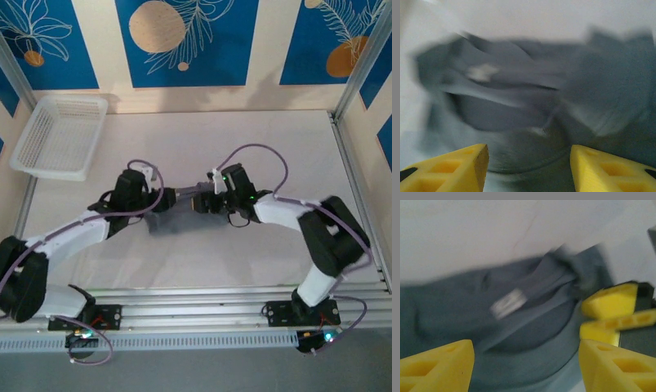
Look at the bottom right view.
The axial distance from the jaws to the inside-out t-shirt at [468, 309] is 92 mm.
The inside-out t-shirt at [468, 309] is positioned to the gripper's left.
